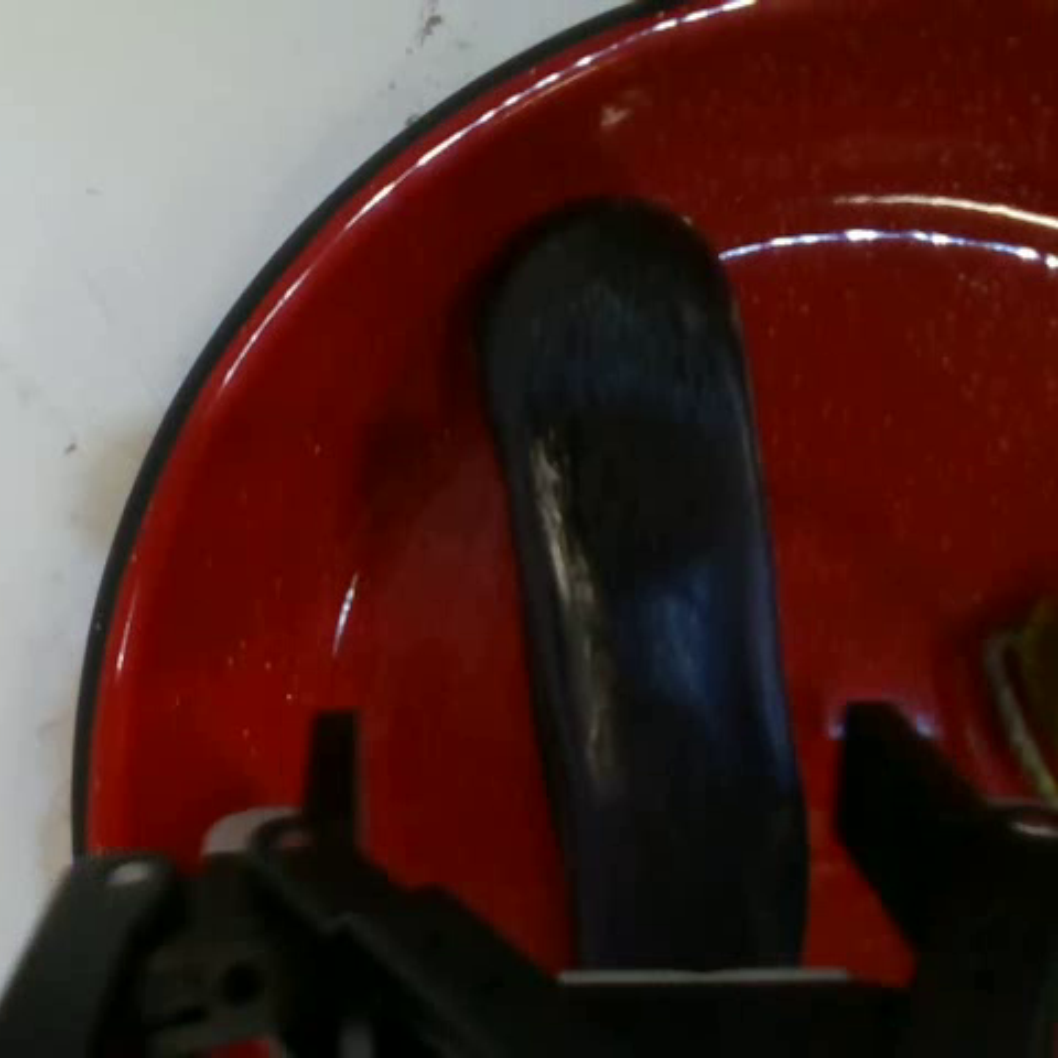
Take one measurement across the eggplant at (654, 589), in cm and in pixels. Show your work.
Real span ≈ 3.7 cm
Edges: (522, 611), (775, 571)
Span in pixels = √((775 − 522)² + (611 − 571)²) = 256 px
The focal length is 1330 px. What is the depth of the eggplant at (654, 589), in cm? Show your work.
Distance from the camera = focal length × real span ÷ span in pixels = 1330 × 3.7 ÷ 256 = 19.2 cm
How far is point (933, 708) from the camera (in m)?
0.22
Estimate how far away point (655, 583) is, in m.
0.19
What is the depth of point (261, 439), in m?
0.21
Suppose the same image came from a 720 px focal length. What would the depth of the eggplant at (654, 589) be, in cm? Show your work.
Distance from the camera = focal length × real span ÷ span in pixels = 720 × 3.7 ÷ 256 = 10.4 cm
